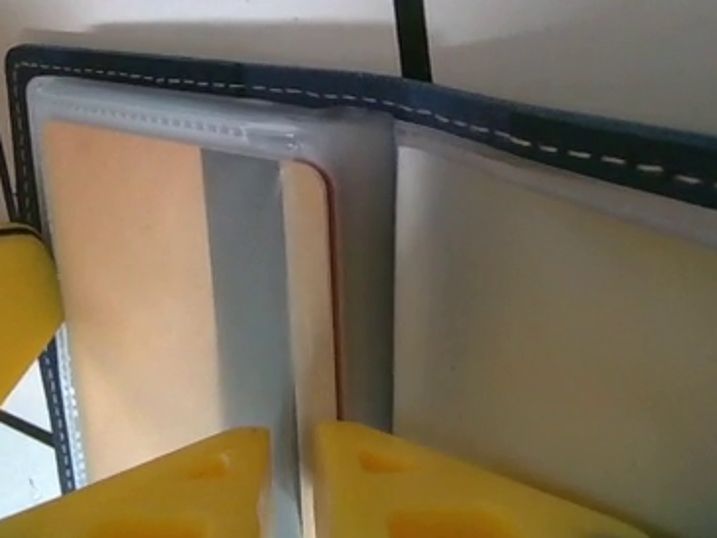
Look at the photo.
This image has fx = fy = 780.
Prompt: If the red-edged card strip at (x=314, y=288) is struck on the side facing toward the tan card at (x=121, y=288), which way does it get knocked from the camera's view, left or right?
Response: Right.

Prompt: If the arm picks up the red-edged card strip at (x=314, y=288) and sets it down on the tan card at (x=121, y=288), is its sideways motion in the image rightward?
Response: No.

